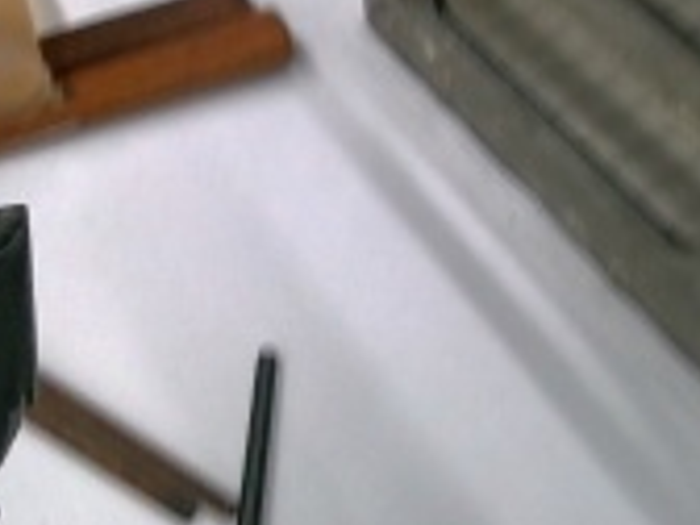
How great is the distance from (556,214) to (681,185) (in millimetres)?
30

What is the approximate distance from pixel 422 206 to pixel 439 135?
0.021m

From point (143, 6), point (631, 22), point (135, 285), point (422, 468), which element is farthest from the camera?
point (143, 6)

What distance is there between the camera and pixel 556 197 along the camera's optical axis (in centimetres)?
21.0

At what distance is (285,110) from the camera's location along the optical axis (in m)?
0.235

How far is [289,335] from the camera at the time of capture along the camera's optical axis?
0.206m

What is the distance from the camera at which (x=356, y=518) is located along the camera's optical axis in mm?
188

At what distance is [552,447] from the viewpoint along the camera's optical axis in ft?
0.637

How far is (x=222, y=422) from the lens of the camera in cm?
19.7

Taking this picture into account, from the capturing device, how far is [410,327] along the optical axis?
20.7 centimetres

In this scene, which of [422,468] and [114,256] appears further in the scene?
[114,256]

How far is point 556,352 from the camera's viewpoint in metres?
0.204

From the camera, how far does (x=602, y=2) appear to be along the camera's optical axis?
15.8 centimetres

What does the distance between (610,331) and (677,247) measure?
3.0 cm

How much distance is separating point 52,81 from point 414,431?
121 millimetres

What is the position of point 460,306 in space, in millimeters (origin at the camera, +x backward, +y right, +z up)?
(-209, 25, -10)

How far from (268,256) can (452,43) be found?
0.217 feet

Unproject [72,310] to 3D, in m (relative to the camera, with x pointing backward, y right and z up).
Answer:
(-0.210, -0.065, -0.011)

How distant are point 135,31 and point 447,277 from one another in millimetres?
106

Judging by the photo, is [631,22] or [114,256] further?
[114,256]

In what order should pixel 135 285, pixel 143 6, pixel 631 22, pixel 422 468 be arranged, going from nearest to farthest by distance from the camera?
pixel 631 22 < pixel 422 468 < pixel 135 285 < pixel 143 6

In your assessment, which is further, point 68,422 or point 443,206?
point 443,206

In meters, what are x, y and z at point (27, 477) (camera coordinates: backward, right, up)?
(-0.192, -0.069, -0.046)
